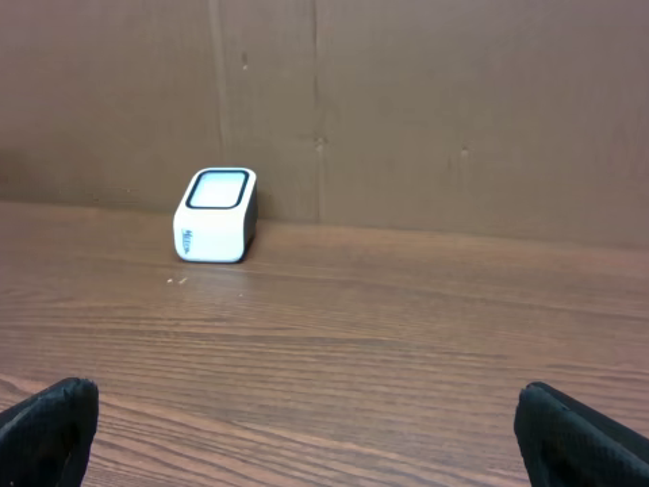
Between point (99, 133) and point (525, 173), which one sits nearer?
point (525, 173)

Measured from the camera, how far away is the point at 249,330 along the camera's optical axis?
16.64 inches

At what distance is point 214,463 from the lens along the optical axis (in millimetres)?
290

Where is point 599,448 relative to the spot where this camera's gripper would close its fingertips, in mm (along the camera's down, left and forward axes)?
(-2, -47, -25)

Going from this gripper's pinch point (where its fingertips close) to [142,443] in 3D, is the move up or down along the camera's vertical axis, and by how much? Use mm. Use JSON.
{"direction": "down", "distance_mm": 107}

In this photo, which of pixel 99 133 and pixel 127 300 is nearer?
pixel 127 300

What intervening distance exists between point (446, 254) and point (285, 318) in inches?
9.20

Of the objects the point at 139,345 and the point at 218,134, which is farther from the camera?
the point at 218,134

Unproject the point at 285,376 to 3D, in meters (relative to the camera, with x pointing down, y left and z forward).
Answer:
(0.111, 0.032, 0.364)

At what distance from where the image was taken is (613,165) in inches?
20.94

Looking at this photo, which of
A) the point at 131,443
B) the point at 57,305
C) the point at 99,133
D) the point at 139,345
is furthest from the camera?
the point at 99,133

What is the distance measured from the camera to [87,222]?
2.235 feet

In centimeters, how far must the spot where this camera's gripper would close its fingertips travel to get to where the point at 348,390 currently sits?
27.0

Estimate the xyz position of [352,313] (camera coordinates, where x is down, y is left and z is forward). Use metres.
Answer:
(0.071, -0.028, 0.447)

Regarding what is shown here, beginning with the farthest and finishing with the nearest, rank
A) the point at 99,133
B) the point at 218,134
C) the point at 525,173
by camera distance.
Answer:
the point at 99,133 → the point at 218,134 → the point at 525,173

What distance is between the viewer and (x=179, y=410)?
331mm

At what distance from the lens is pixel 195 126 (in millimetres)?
645

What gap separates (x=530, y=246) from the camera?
0.574 metres

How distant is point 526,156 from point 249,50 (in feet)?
1.254

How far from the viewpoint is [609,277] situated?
0.500 m

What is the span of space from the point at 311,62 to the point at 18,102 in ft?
1.698

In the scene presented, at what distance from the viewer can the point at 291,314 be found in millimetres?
445

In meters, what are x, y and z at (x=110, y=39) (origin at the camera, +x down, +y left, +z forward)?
(-0.297, 0.312, 0.622)

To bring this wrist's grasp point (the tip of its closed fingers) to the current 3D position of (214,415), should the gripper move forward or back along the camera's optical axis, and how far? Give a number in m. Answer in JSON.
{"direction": "forward", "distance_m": 0.232}

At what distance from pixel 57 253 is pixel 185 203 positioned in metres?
0.201

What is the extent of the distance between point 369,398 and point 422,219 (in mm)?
332

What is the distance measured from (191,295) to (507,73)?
0.445 metres
